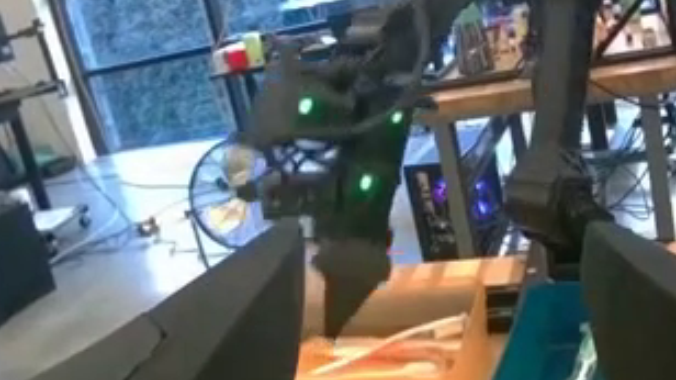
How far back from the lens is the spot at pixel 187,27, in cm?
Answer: 522.4 centimetres
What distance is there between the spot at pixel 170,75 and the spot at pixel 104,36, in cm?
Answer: 62.1 centimetres
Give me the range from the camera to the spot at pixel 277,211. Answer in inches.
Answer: 23.0 inches
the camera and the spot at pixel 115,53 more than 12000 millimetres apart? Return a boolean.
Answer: false
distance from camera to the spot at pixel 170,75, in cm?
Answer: 538.1 centimetres
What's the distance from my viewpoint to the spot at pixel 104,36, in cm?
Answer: 547.9 centimetres
